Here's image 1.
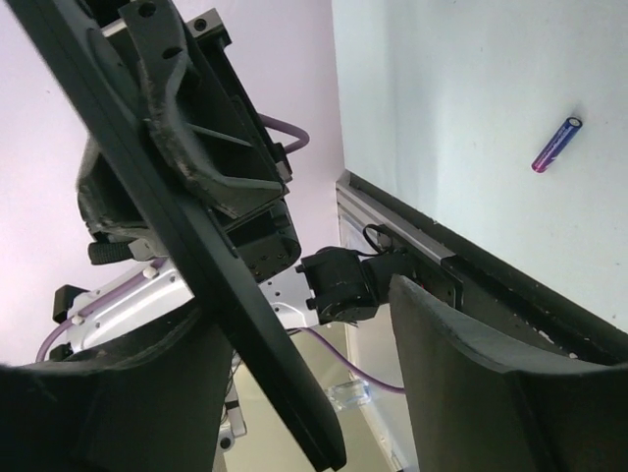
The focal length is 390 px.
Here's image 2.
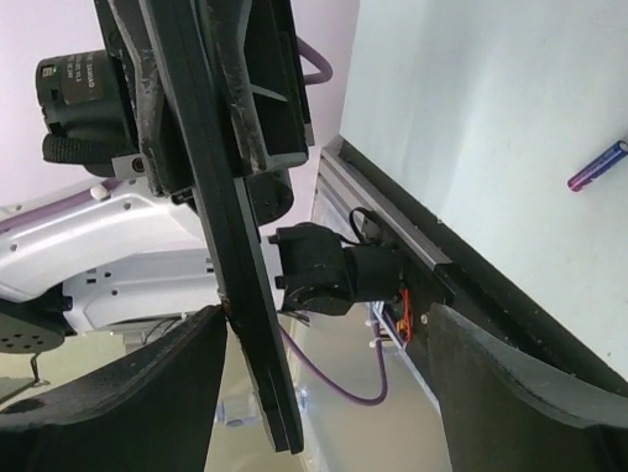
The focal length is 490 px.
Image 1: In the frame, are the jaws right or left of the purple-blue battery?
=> left
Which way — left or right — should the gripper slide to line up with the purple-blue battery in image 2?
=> right
